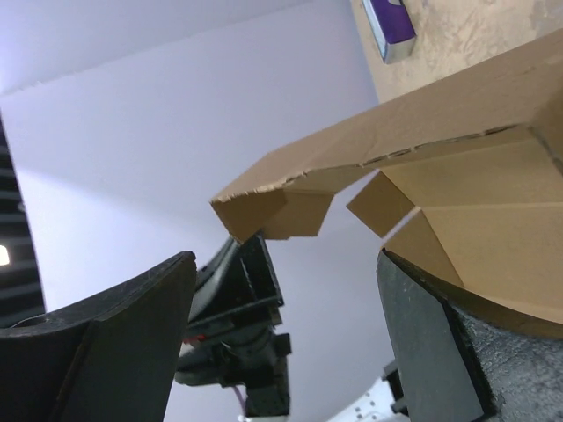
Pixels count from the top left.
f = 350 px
[request] Would moving the gripper 3 centimeters in its pointing direction leave it still before the plain brown cardboard paper box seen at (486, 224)?
a) No
b) Yes
[reply] b) Yes
[request] Is the plain brown cardboard paper box on the gripper's right or left side?
a) left
b) right
[reply] b) right
